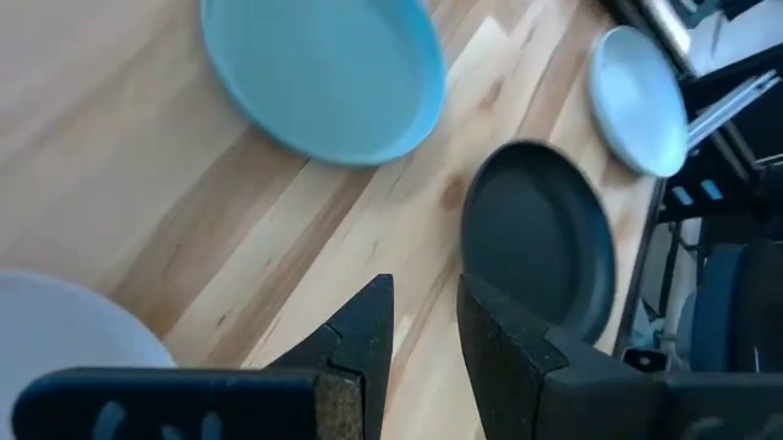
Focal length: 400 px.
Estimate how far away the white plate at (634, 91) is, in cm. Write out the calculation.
Actual span ≈ 19.5 cm
Edge pixels: (612, 30), (661, 176)
Span in the image = sqrt((661 - 612)^2 + (176 - 30)^2) = 154 px
Depth = focal length * actual span / span in the image = 400 * 19.5 / 154 = 50.6 cm
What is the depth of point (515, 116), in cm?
40.0
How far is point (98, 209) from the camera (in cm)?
21.0
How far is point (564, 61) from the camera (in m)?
0.464
